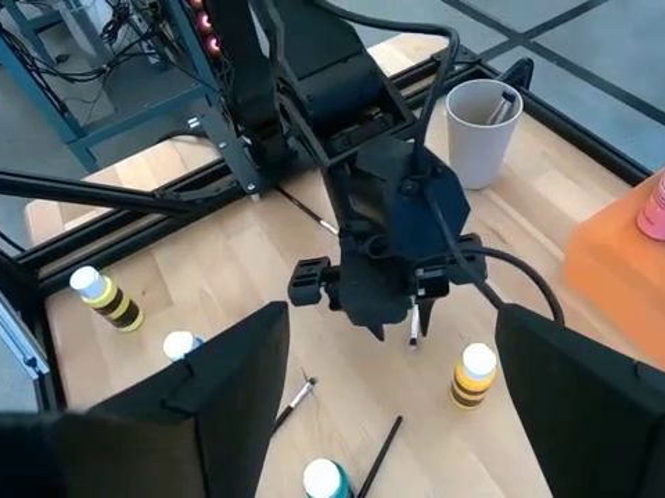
| distance from camera to the cup @ (478,139) | 51.6 centimetres. |
| the cup @ (478,139) width estimate | 7.2 centimetres. |
| the cup @ (478,139) maximum length | 13.2 centimetres. |
